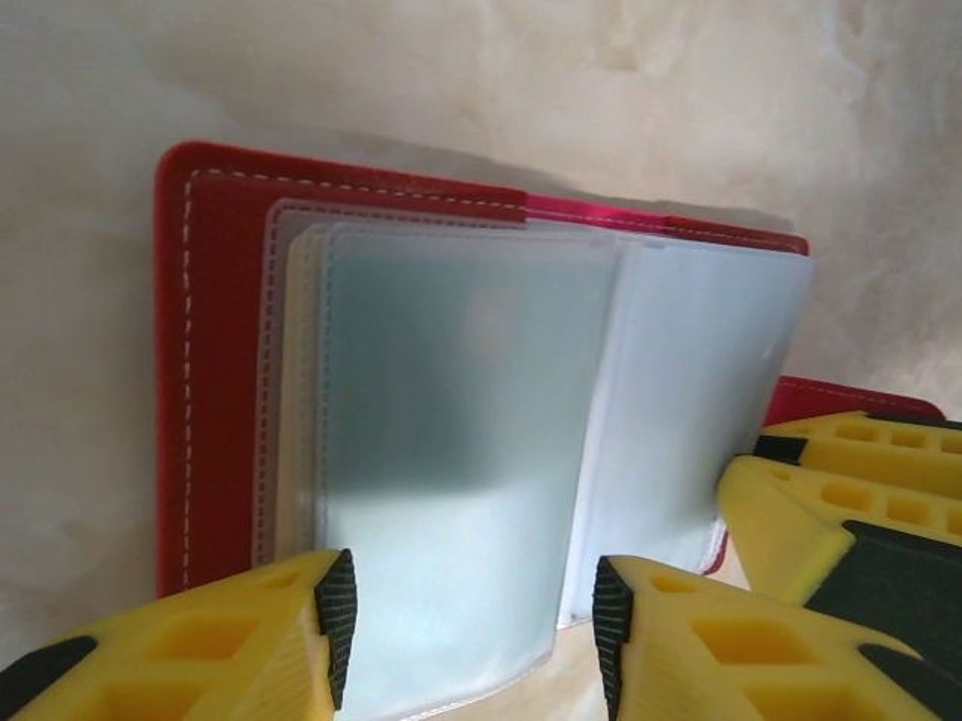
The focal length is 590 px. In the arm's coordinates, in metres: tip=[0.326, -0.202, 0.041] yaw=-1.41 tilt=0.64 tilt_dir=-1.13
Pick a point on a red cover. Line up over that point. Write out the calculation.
Red cover: pixel (218, 191)
Spot straight below the gripper: (426, 537)
Offset right in the picture ≈ -0.028 m
Offset up in the picture ≈ 0.059 m
Picture right, in the arm's axes = (cos(yaw), sin(yaw)) = (cos(-1.41), sin(-1.41)) = (0.160, -0.987)
Picture up, in the arm's axes = (-sin(yaw), cos(yaw)) = (0.987, 0.160)
Move = offset right × picture right + offset up × picture up = -0.028 × (0.160, -0.987) + 0.059 × (0.987, 0.160) = (0.054, 0.037) m
New position = tip + move = (0.326, -0.202) + (0.054, 0.037) = (0.380, -0.165) m
Distance to move = √(0.054² + 0.037²) = 0.065 m
Lined up already (within 0.02 m)? 0.065 ≥ 0.02, so no
